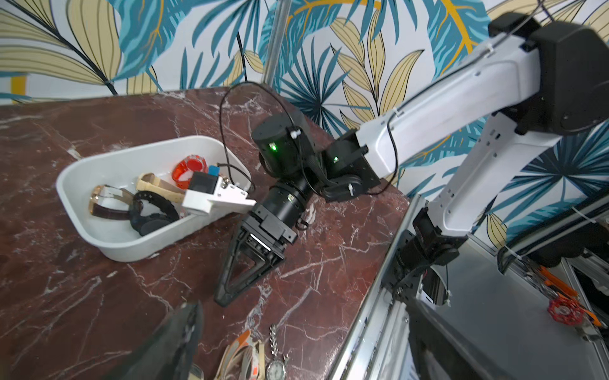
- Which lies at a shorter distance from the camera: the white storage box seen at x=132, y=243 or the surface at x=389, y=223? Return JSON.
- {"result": "white storage box seen at x=132, y=243"}
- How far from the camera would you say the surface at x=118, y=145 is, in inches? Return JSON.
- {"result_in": 16.8}
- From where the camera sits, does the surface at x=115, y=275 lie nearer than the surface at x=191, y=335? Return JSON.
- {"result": false}
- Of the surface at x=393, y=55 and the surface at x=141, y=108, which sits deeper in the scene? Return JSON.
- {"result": "surface at x=393, y=55"}
